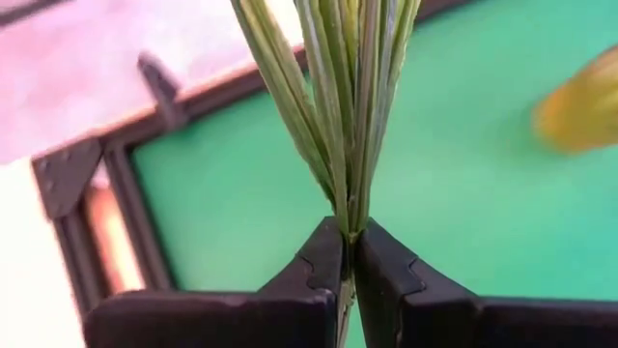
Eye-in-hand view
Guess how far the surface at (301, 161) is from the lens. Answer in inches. 11.0
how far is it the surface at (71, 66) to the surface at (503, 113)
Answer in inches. 16.4
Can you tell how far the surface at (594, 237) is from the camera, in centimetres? 26.1
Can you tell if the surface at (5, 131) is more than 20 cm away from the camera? Yep
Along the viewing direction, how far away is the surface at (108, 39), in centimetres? 31.0
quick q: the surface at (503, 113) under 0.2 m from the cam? Nope
